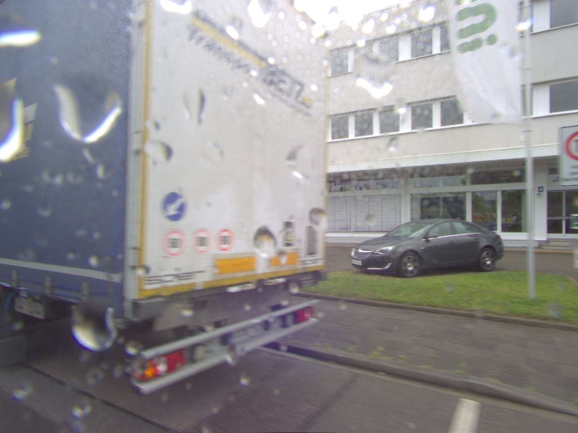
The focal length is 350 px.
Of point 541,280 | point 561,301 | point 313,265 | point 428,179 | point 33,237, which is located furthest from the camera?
point 428,179

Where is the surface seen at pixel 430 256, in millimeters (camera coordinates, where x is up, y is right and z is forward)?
(-984, 3659, 9099)

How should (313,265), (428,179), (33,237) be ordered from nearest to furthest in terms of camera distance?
(33,237) → (313,265) → (428,179)

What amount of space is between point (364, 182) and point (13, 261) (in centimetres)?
2158

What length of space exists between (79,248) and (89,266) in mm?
182

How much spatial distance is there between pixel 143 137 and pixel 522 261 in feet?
44.1

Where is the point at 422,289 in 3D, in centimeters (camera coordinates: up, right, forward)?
(-144, 273, 718)

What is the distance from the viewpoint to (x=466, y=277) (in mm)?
8505

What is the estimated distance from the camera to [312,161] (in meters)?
4.00

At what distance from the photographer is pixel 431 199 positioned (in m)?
26.8

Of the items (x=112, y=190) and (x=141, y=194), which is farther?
(x=112, y=190)

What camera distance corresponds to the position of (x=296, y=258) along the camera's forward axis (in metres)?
3.78

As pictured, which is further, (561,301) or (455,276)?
(455,276)

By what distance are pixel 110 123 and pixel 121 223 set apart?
0.65m

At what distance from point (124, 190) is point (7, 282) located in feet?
6.35

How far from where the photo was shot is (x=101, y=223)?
2399mm

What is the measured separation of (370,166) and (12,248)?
16.2 meters

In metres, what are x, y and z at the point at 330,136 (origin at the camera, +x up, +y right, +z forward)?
(0.93, 0.50, 4.31)

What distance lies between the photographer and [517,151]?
14615 mm

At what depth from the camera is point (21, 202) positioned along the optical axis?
10.2 feet

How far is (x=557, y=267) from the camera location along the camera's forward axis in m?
10.6

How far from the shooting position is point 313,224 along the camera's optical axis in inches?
159

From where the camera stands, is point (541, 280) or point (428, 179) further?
point (428, 179)
